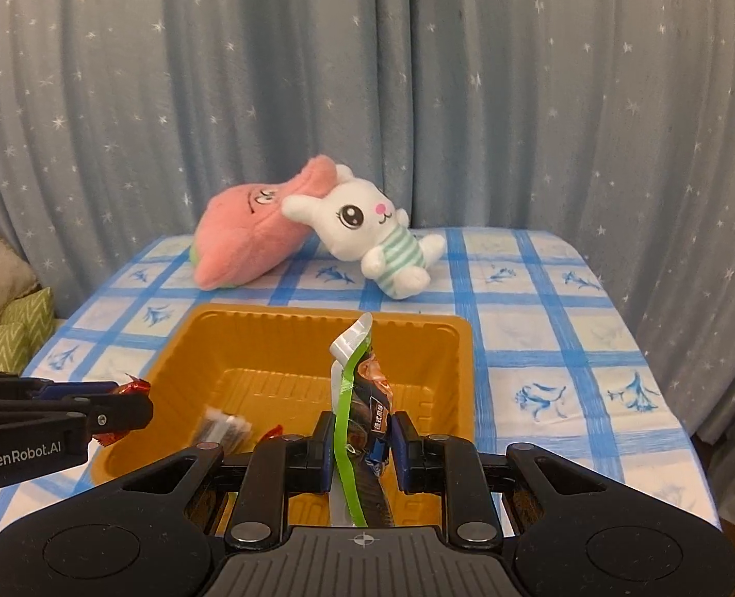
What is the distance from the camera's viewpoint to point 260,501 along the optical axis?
0.205 ft

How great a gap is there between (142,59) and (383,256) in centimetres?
62.1

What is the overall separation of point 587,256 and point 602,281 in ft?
0.216

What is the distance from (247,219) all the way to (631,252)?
0.709 m

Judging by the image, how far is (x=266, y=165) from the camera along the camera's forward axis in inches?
27.70

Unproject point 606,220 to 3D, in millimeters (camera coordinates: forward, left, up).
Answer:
(640, -466, 160)

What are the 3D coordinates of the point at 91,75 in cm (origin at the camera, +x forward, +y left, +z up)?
(55.2, 57.4, 48.7)

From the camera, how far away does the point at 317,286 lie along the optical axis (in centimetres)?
51.4

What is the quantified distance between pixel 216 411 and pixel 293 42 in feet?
2.097

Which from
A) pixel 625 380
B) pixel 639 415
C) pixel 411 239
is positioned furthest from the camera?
pixel 411 239

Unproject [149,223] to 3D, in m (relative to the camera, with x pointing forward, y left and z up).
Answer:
(0.761, 0.490, 0.178)

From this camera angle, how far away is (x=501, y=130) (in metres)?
0.587

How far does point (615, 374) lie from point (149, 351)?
21.03 inches

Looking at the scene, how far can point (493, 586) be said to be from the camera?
0.132ft

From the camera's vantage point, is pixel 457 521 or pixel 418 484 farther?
pixel 418 484

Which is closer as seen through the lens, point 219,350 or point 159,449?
point 159,449

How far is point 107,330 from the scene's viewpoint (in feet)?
1.499

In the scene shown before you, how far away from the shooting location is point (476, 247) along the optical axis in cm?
58.4

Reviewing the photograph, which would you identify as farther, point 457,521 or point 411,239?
point 411,239

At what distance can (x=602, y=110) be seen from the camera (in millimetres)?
533

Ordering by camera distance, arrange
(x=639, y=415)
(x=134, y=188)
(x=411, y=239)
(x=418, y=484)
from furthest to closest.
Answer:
(x=134, y=188)
(x=411, y=239)
(x=639, y=415)
(x=418, y=484)

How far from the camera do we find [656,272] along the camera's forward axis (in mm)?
733

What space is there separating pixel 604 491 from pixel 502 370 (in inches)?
12.47
